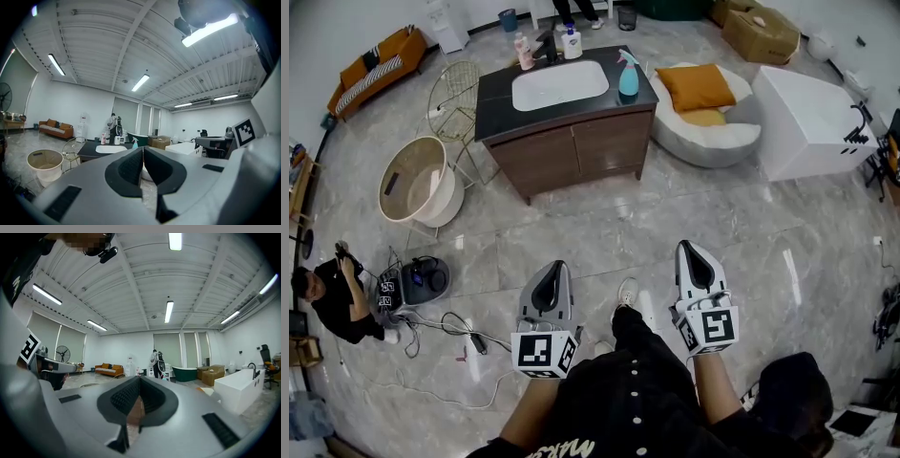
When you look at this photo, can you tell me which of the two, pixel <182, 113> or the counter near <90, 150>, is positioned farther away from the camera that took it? pixel <182, 113>
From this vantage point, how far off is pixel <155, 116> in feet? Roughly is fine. 16 feet
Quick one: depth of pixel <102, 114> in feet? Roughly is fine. 10 feet
